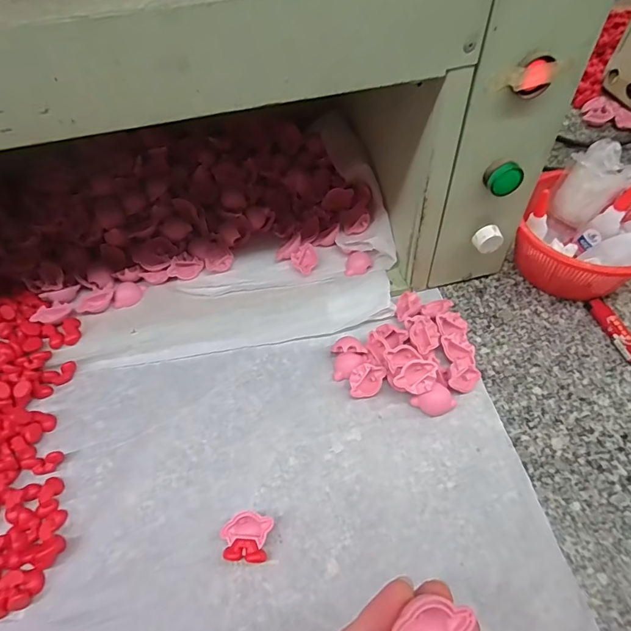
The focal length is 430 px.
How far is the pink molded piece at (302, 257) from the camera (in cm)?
46.6
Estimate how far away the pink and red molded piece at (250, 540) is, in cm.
32.4
